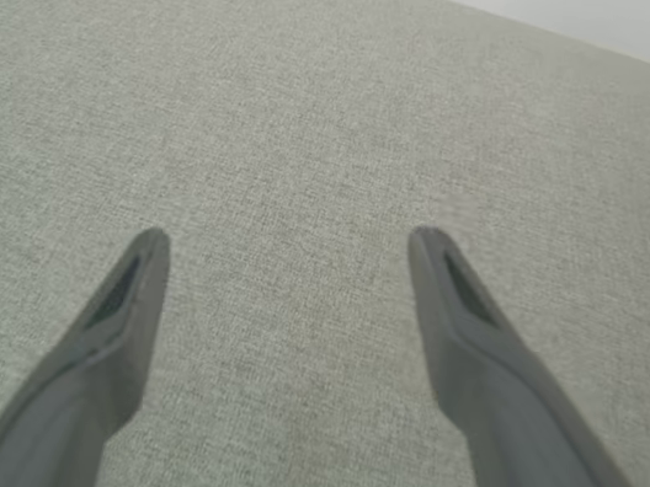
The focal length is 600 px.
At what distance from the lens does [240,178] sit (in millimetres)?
241

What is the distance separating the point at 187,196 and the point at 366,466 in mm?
118

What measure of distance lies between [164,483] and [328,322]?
73 millimetres

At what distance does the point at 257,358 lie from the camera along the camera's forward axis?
0.20 metres

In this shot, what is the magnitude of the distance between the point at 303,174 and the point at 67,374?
0.597ft

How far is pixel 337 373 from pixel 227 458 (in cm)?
4.4

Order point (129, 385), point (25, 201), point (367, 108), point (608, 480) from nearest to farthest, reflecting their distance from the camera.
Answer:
point (608, 480)
point (129, 385)
point (25, 201)
point (367, 108)

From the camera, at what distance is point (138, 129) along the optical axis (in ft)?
0.82

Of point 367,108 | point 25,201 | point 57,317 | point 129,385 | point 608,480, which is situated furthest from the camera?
point 367,108

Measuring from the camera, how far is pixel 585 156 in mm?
303

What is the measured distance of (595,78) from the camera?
380mm

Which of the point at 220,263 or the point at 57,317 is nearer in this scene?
the point at 57,317

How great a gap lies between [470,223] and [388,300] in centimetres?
5.8

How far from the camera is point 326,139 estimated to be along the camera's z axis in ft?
0.88

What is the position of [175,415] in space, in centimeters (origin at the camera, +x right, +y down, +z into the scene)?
(-4.5, 5.2, 18.0)

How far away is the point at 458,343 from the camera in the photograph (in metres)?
0.08

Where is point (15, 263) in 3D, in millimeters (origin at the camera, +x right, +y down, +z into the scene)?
(-106, 7, 198)

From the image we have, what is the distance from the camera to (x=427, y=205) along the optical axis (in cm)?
25.1

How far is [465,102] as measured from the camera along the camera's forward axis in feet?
1.04

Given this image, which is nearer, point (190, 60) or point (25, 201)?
point (25, 201)

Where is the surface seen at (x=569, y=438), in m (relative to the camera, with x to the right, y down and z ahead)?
(0.027, 0.022, 0.068)

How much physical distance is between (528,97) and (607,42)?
0.37 meters

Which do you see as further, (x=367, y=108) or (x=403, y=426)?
(x=367, y=108)
